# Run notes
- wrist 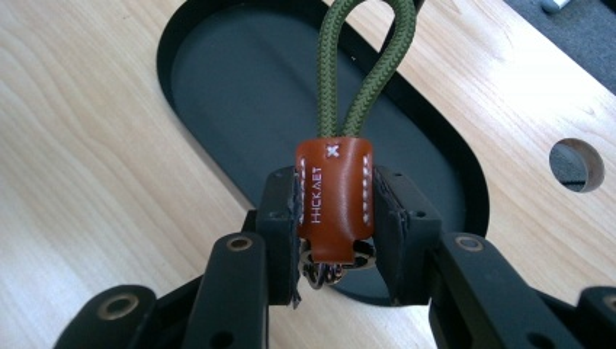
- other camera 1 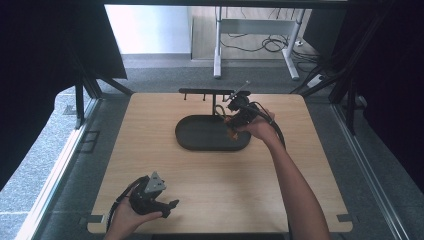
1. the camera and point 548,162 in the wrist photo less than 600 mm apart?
Yes.
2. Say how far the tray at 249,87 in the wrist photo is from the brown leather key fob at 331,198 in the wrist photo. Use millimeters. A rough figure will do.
~206 mm.
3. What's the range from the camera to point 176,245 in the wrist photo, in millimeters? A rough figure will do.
~238 mm.
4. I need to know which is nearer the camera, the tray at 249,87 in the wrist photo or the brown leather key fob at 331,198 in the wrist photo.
The brown leather key fob.
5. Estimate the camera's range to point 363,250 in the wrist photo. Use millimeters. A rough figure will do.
~91 mm.
